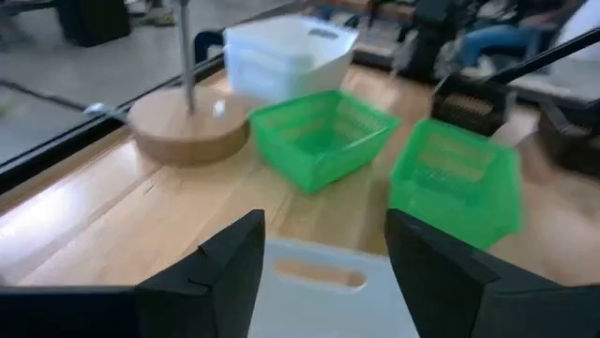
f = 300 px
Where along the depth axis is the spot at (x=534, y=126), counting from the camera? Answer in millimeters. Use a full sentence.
The range from the camera to the spot at (x=534, y=126) is 553 mm.

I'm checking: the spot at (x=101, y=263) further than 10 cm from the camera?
Yes.

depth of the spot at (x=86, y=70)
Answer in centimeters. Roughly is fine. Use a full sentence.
The spot at (x=86, y=70) lies at roughly 257 cm from the camera.

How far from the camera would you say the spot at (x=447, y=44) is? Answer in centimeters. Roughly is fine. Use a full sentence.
The z-distance from the camera to the spot at (x=447, y=44) is 64 cm.

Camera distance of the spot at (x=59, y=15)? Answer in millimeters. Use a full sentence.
From the lens, the spot at (x=59, y=15) is about 2869 mm away.

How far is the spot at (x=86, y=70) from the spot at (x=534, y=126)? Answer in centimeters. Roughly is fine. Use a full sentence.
A straight line from the spot at (x=86, y=70) to the spot at (x=534, y=126) would be 314 cm long.

